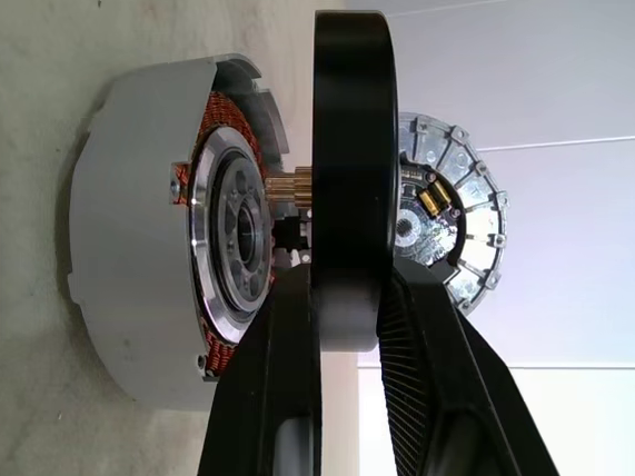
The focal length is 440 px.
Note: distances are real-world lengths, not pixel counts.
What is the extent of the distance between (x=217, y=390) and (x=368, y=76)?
58mm

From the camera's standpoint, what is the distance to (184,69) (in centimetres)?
10.7

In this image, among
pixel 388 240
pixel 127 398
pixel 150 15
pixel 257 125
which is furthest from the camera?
pixel 257 125

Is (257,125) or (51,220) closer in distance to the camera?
(51,220)

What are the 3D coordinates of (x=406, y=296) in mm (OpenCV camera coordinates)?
(15, 10, 74)

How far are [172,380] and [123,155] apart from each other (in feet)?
0.174

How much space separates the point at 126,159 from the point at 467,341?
0.074 m

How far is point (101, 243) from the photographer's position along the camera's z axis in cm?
8.5

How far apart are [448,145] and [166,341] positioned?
122mm

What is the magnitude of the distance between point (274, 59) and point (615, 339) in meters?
0.622

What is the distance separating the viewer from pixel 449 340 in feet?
0.216

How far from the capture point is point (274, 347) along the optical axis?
0.216 ft

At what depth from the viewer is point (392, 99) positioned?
0.077 meters

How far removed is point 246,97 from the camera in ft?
0.469

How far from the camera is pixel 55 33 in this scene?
0.092 metres

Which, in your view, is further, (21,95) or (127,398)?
(127,398)

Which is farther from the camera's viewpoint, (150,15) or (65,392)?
(150,15)

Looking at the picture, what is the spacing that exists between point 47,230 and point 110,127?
0.026 metres

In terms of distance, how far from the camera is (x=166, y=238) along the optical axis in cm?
8.7

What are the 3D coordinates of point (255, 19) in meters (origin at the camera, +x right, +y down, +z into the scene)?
(-0.032, -0.113, 0.225)

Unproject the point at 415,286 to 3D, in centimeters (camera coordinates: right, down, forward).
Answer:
(1.7, 0.8, 7.5)

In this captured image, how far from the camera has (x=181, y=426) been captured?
133 millimetres

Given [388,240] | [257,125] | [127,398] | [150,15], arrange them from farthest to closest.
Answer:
[257,125], [150,15], [127,398], [388,240]
